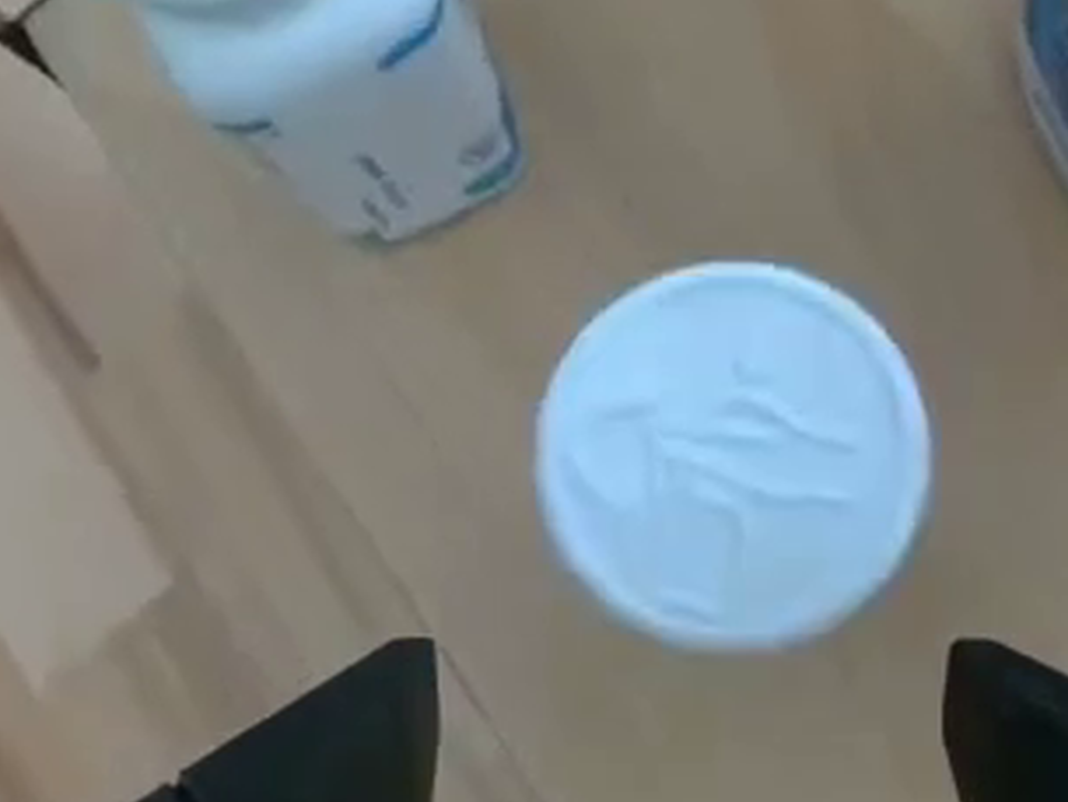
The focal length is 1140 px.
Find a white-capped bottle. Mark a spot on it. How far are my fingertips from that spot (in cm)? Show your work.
Where the fingertips would meet: at (709, 678), depth ≈ 10.9 cm
White-capped bottle: at (733, 453), depth ≈ 11.0 cm
Forward = object depth - fingertip depth = 11.0 - 10.9 = 0.1 cm
Right of the fingertips ≈ 0.2 cm
Down from the fingertips ≈ -2.1 cm
Straight-line distance = √(forward² + right² + down²) = √(0.1² + 0.2² + (-2.1)²) = 2.1 cm
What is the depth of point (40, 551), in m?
0.25
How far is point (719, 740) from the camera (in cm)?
18.3
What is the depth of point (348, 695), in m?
0.09
